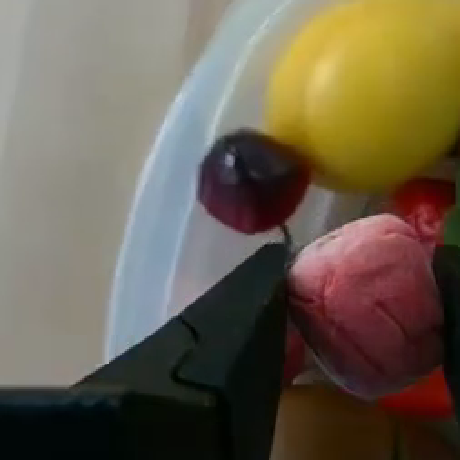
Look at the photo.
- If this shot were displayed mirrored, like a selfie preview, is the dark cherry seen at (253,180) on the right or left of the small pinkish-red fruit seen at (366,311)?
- right
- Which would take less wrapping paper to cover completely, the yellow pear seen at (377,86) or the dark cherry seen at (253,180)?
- the dark cherry
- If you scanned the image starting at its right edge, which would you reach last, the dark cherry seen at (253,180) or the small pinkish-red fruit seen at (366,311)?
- the dark cherry
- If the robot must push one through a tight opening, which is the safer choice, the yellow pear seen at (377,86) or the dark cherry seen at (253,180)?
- the dark cherry
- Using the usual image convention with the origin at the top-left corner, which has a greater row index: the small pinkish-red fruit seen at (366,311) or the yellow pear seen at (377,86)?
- the small pinkish-red fruit
